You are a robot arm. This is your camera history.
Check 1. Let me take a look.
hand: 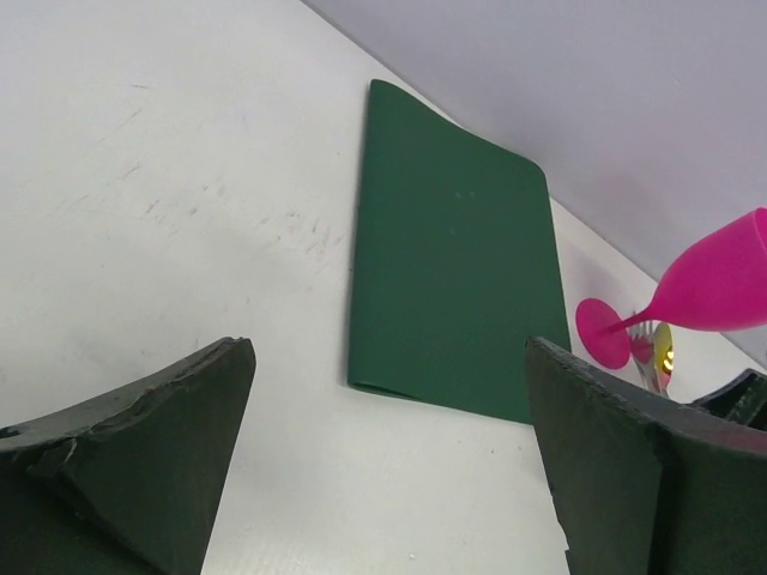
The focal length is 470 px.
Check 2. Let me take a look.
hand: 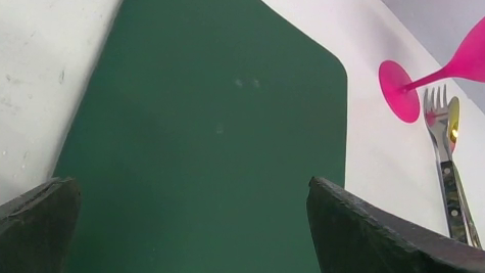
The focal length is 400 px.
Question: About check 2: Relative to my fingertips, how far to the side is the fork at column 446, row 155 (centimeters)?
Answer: right by 28.4 centimeters

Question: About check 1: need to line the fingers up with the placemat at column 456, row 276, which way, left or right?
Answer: right

